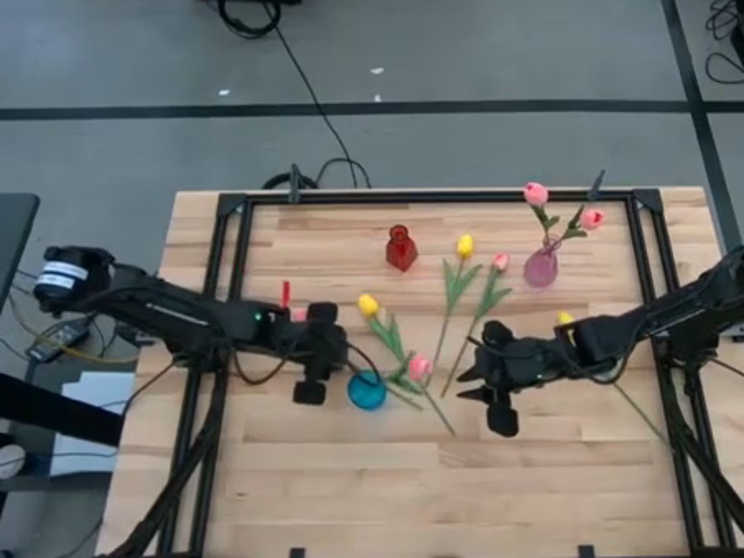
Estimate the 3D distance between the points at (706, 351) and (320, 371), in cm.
67.9
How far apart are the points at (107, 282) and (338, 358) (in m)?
0.364
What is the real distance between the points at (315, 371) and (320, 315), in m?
0.102
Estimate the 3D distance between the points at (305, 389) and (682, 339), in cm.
66.4
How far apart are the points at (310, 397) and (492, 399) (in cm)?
32.4
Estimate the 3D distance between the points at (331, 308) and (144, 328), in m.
0.306
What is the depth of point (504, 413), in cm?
79.9
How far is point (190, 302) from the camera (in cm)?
75.6
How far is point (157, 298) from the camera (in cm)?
72.3
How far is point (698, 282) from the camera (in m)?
0.685
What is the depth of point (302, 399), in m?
0.930
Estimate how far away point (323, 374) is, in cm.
95.3
